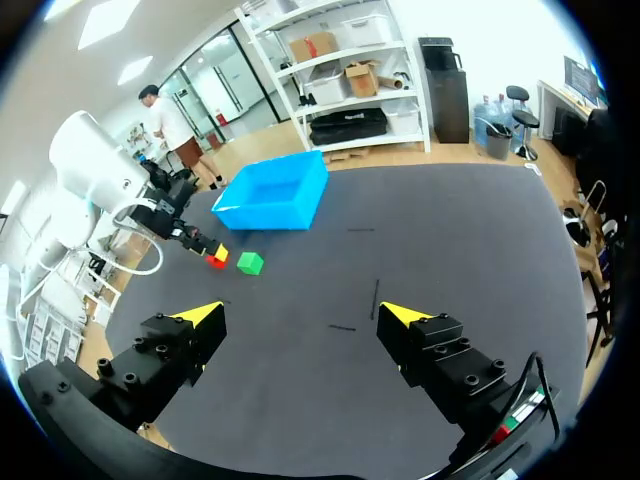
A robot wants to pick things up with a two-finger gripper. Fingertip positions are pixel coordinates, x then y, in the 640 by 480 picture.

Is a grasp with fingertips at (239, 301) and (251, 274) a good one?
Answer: No

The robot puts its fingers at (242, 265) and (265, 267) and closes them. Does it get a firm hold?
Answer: Yes

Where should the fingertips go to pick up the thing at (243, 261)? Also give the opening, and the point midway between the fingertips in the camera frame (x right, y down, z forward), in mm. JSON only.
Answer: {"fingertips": [[248, 282], [259, 252]], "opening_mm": 65, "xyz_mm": [-100, 61, 373]}

